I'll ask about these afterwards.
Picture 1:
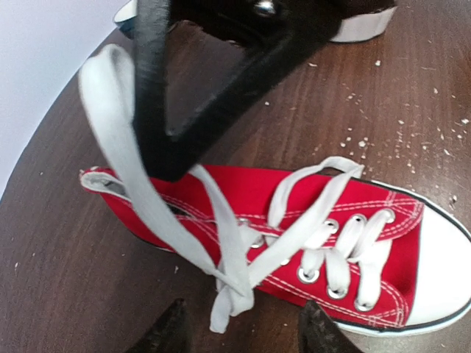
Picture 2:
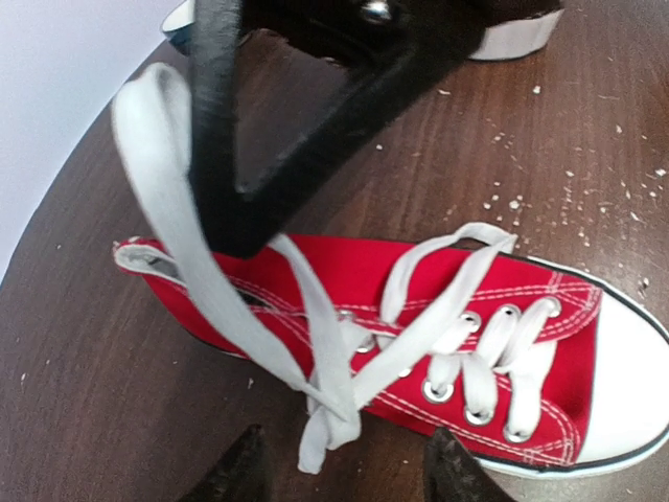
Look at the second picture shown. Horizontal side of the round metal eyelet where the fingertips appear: left
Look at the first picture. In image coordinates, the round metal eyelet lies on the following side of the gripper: right.
